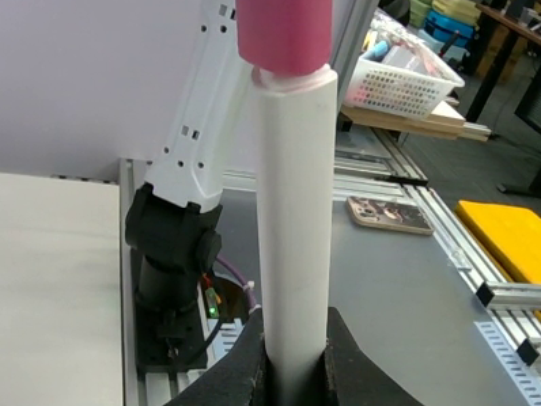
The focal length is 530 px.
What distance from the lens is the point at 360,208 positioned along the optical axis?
2.905 ft

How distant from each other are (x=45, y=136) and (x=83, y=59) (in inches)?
5.03

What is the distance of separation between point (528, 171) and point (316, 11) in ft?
13.870

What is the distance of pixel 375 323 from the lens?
2.182 ft

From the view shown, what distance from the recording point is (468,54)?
4473 mm

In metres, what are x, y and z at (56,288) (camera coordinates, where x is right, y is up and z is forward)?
(-0.230, -0.093, 0.580)

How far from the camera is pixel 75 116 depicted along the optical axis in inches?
30.75

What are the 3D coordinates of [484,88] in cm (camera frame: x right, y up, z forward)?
(170.5, 90.4, 423.6)

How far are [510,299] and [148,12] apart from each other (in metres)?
0.646

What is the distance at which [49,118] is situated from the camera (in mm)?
774

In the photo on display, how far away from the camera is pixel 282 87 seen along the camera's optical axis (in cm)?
7.5

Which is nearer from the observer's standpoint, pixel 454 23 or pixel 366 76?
pixel 366 76

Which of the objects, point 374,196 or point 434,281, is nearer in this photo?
point 434,281

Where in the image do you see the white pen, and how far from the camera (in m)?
[301,224], 0.087 m

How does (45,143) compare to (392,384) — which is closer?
(392,384)

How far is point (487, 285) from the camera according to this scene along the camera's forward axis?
0.758 m

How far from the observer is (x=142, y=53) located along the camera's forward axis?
75.9 cm

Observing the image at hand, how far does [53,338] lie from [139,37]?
41.9cm
